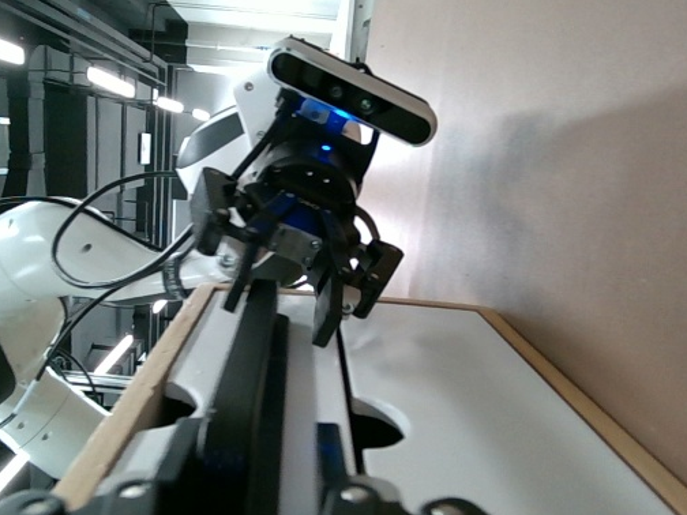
Project the fingertip-to-handle at (x=251, y=368) vector onto the approach axis: how long is it? Use a full sentence.

Depth-wise, along the approach, the handle at (x=251, y=368) lies in front of the fingers by 30 mm.

How far must the arm move sideways so the gripper is aligned with the handle at (x=251, y=368)? Use a full sentence.

Lining my fingers up with the handle at (x=251, y=368) takes a sideways move of 4 mm to the left.

